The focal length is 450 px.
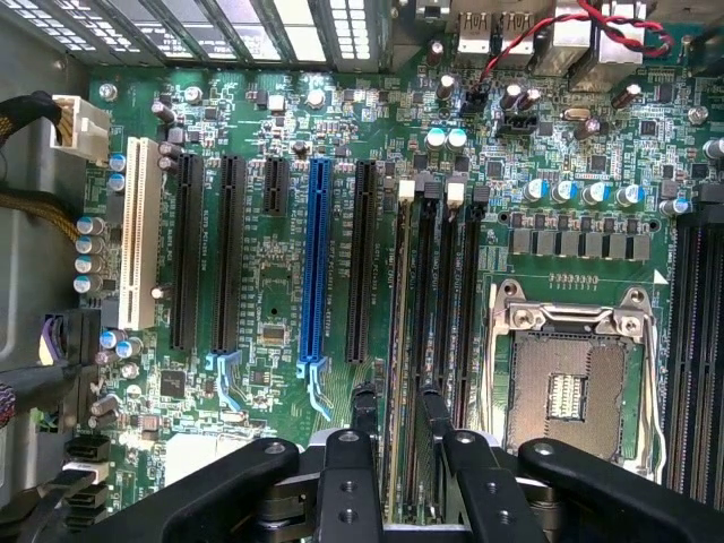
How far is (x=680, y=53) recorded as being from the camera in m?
0.194

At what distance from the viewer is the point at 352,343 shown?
0.657ft

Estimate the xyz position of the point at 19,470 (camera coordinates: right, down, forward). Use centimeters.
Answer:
(-15.5, 8.8, 20.0)

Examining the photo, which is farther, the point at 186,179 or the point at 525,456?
the point at 186,179

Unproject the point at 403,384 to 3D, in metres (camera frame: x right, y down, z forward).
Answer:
(0.019, 0.049, 0.203)

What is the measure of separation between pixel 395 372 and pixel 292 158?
0.359 ft

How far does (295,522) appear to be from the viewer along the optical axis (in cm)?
9.7

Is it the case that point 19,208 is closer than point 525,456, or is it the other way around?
point 525,456

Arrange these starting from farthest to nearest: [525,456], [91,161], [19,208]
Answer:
[91,161], [19,208], [525,456]

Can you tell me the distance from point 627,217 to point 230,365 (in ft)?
0.627

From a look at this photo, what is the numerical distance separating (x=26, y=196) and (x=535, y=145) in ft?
0.715

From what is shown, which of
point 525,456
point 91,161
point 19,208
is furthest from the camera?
point 91,161

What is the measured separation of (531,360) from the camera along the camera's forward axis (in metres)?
0.199

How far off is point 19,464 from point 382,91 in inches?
9.33

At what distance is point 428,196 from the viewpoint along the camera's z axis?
184mm

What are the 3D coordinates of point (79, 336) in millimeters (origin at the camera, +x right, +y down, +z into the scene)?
(-127, 27, 199)

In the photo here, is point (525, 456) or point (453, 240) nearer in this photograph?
point (525, 456)

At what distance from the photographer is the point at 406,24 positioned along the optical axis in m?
0.190

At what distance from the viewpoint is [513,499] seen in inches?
3.17

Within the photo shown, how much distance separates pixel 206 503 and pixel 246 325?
0.132m

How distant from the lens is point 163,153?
7.82 inches

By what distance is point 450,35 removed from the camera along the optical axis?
0.198 metres

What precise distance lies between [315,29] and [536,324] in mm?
154
